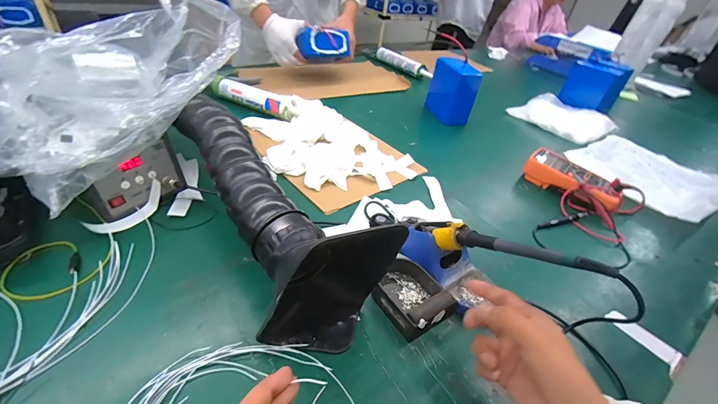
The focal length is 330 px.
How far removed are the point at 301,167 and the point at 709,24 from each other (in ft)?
8.29

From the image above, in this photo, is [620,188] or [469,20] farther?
[469,20]

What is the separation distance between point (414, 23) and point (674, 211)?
7.522 ft

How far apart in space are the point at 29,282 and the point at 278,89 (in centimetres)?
70.8

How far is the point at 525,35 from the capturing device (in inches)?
66.33

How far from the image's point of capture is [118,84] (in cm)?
45.4

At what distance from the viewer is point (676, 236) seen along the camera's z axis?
24.13 inches

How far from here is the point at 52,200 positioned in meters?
0.41

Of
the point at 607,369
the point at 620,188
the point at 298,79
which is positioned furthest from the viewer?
the point at 298,79

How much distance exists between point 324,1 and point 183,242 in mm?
919

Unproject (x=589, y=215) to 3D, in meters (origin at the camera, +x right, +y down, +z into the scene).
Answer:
(0.442, 0.026, 0.632)

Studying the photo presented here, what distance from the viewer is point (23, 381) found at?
310 mm

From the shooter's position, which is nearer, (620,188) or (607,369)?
(607,369)

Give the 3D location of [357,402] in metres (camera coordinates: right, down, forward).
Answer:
(-0.002, 0.203, 0.336)

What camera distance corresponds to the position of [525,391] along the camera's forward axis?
29.1 cm

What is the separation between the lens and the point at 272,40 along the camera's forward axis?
0.92 meters

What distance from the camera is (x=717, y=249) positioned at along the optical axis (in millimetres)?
602

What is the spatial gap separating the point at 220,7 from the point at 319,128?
0.32 metres

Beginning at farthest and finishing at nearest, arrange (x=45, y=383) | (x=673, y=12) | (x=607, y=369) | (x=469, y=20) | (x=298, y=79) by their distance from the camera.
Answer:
1. (x=469, y=20)
2. (x=673, y=12)
3. (x=298, y=79)
4. (x=607, y=369)
5. (x=45, y=383)

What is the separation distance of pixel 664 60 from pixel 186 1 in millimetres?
2343

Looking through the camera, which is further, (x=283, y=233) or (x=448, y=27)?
(x=448, y=27)

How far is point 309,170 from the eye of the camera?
626 mm

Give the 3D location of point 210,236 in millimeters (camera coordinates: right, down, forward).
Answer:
(-223, 51, 495)
